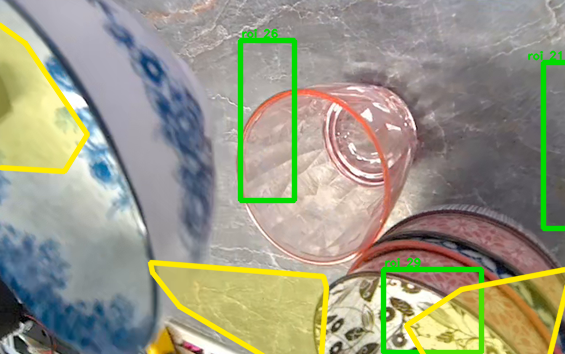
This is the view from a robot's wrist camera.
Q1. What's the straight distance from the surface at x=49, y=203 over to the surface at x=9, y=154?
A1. 22 mm

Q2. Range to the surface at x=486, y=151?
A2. 280 mm

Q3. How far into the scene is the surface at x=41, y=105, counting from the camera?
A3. 190 mm

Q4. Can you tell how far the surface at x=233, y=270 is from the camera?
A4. 410 mm

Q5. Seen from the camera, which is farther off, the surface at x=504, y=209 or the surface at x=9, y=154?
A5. The surface at x=504, y=209

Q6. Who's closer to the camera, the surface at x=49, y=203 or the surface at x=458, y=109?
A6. The surface at x=49, y=203

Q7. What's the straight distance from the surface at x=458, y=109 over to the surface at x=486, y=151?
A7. 28 mm

